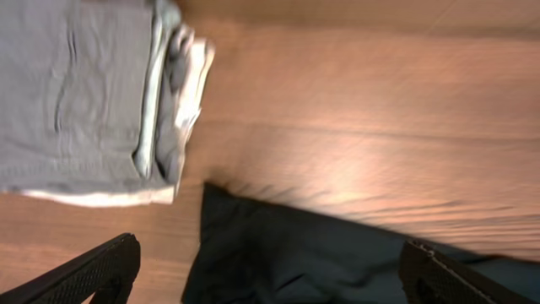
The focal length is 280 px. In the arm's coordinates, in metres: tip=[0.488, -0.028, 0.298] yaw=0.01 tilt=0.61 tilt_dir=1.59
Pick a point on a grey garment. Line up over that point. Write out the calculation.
Grey garment: pixel (76, 43)
Going straight down, the gripper lands at: (271, 208)
Error right in the picture ≈ -0.218 m
Error up in the picture ≈ 0.181 m
Picture right, in the arm's axes = (cos(yaw), sin(yaw)) = (cos(0.01), sin(0.01)) = (1.000, 0.010)
Picture up, in the arm's axes = (-sin(yaw), cos(yaw)) = (-0.010, 1.000)
Move = error right * picture right + error up * picture up = -0.218 * (1.000, 0.010) + 0.181 * (-0.010, 1.000) = (-0.220, 0.179) m
New position = tip + move = (0.488, -0.028) + (-0.220, 0.179) = (0.268, 0.151) m
Distance to move = sqrt((-0.220)^2 + 0.179^2) = 0.284 m
Lined up to begin with (within 0.02 m)? 0.284 >= 0.02, so no
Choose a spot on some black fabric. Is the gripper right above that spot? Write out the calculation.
Black fabric: pixel (283, 254)
Going straight down, the gripper lands at: (271, 208)
Error right in the picture ≈ 0.019 m
Error up in the picture ≈ -0.064 m
Picture right, in the arm's axes = (cos(yaw), sin(yaw)) = (cos(0.01), sin(0.01)) = (1.000, 0.010)
Picture up, in the arm's axes = (-sin(yaw), cos(yaw)) = (-0.010, 1.000)
Move = error right * picture right + error up * picture up = 0.019 * (1.000, 0.010) + (-0.064) * (-0.010, 1.000) = (0.020, -0.064) m
New position = tip + move = (0.488, -0.028) + (0.020, -0.064) = (0.508, -0.092) m
Distance to move = sqrt(0.020^2 + (-0.064)^2) = 0.067 m
Lined up (within 0.02 m)? 0.067 >= 0.02, so no
